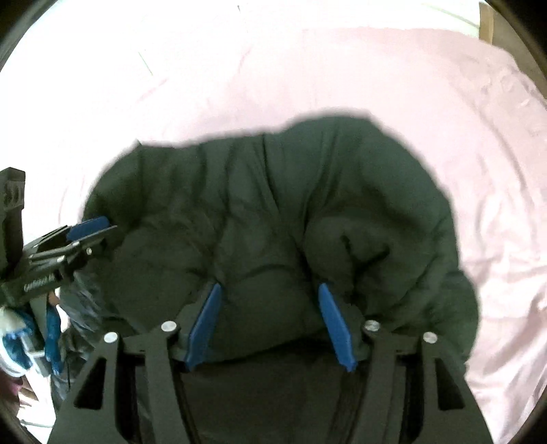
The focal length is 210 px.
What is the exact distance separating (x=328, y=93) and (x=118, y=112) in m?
0.909

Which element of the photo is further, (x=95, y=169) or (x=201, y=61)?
(x=201, y=61)

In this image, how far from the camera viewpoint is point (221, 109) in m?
0.393

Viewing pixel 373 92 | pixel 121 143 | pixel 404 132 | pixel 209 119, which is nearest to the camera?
pixel 404 132

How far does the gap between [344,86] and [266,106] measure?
0.168 meters

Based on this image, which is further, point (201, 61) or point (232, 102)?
point (201, 61)

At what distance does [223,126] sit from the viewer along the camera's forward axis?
35.9cm

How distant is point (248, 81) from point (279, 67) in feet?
0.328

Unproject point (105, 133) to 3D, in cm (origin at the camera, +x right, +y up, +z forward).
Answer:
(-65.0, 38.3, 56.8)

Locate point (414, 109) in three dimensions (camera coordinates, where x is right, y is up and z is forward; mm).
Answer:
(258, 218, 266)

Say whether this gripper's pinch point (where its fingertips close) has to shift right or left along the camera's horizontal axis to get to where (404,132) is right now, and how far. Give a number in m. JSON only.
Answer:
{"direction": "right", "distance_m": 0.206}

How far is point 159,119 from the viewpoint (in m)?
0.468

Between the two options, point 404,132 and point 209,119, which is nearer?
point 404,132

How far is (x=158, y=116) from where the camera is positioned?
0.485 metres

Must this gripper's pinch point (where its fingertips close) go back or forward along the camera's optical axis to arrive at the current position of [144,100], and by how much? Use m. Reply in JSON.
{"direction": "forward", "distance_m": 0.478}

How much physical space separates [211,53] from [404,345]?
108.9 centimetres

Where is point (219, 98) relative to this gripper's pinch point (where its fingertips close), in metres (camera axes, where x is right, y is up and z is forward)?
(-0.124, 0.350, 0.291)

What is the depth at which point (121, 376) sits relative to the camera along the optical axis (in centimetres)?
4.4

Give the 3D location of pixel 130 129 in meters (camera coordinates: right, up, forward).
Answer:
(-0.446, 0.319, 0.503)

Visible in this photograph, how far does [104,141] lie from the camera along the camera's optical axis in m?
0.525

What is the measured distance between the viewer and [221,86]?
0.455 meters

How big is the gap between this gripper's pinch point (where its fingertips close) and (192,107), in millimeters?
502

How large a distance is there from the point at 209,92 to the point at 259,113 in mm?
227

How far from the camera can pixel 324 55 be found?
422 mm

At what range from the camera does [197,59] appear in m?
0.687

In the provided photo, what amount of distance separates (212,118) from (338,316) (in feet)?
1.423

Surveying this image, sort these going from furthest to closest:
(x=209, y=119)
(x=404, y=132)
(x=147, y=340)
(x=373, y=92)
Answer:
(x=209, y=119), (x=373, y=92), (x=404, y=132), (x=147, y=340)
